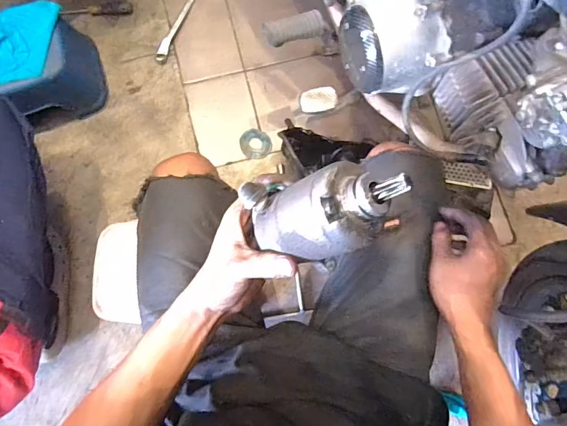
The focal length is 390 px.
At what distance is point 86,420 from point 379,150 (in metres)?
0.442

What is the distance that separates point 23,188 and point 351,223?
21.97 inches

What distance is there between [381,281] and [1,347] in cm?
52.1

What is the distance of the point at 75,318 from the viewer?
83.0 centimetres

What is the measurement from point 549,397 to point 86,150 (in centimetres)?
93.9

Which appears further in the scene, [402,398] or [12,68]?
[12,68]

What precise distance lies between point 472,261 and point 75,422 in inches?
16.56

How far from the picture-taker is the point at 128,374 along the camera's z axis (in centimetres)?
38.5

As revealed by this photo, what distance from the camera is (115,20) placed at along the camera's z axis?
90.0cm

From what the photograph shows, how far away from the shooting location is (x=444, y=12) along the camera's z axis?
510mm

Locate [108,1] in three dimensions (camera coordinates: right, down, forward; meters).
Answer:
(-0.418, -0.506, 0.889)

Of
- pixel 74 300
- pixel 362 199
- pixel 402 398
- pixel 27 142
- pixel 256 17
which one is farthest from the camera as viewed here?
pixel 256 17

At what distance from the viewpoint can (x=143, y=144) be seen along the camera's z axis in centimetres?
87.2

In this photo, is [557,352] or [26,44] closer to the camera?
[557,352]

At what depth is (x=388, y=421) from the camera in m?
0.468

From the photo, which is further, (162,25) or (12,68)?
(162,25)

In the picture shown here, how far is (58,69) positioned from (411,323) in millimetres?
775

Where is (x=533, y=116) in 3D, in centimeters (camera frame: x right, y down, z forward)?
(25.6, -10.1, 39.7)

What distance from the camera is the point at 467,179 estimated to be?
2.799 ft

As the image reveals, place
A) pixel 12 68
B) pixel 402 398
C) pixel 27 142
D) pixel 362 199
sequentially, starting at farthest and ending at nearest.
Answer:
pixel 12 68
pixel 27 142
pixel 402 398
pixel 362 199

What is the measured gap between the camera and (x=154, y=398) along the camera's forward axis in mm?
393

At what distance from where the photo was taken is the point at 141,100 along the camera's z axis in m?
0.882

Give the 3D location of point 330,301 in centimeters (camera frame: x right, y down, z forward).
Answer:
(6.2, 11.5, 54.3)
